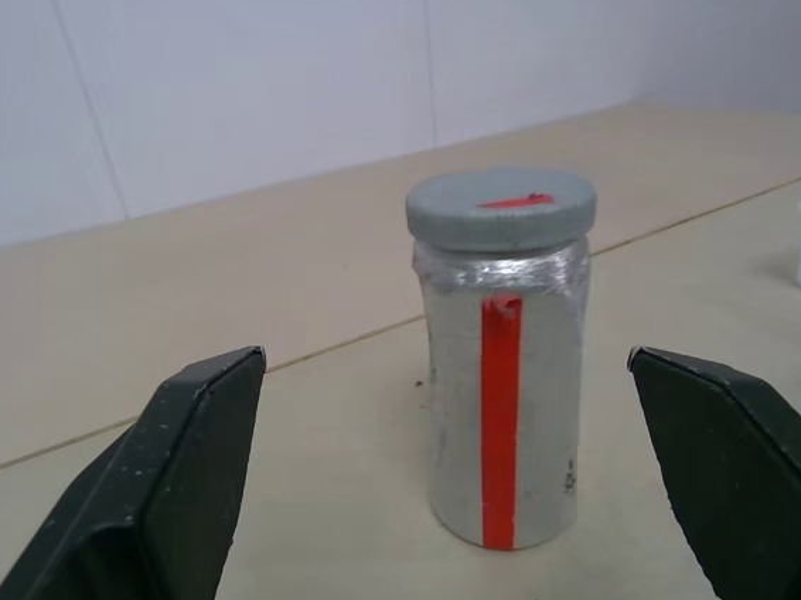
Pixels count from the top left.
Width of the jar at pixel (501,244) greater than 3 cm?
yes
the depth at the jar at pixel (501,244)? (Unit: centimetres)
Roughly 13.7 cm from the viewpoint.
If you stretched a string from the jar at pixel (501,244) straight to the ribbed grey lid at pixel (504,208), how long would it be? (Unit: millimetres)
Roughly 9 mm.
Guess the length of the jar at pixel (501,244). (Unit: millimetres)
116 mm or so.
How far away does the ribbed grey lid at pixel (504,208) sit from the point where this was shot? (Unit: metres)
It's 0.137 m away.
